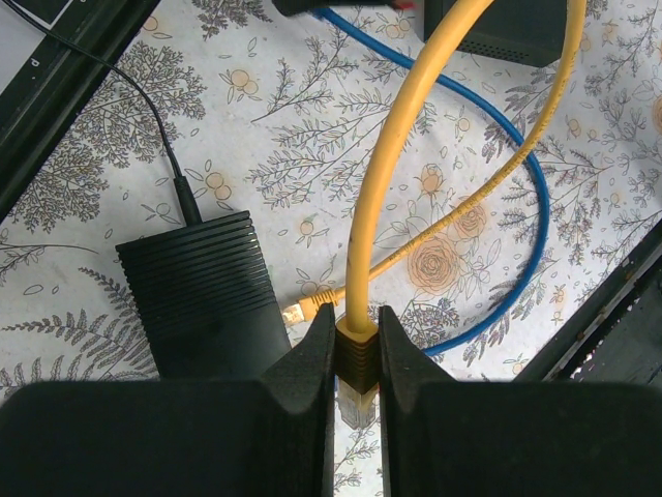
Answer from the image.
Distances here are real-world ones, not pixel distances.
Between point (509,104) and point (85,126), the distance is 27 cm.
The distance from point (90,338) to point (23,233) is 6 cm.
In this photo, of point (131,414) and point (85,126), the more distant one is point (85,126).
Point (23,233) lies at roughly 23 cm from the camera.
